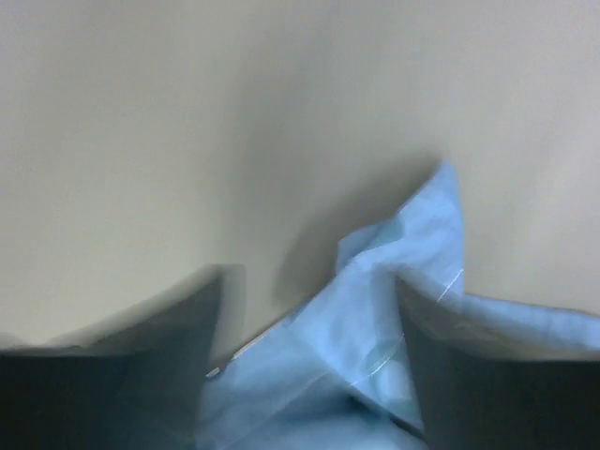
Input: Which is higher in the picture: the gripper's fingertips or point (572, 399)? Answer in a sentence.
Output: The gripper's fingertips are higher in the picture.
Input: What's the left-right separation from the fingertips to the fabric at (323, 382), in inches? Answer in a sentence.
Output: The left/right gap between the gripper fingers and the fabric at (323, 382) measures 0.5 in to the right.
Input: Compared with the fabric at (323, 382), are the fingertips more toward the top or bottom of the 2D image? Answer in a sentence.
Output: The fingertips are nearer the top of the 2D image than the fabric at (323, 382).
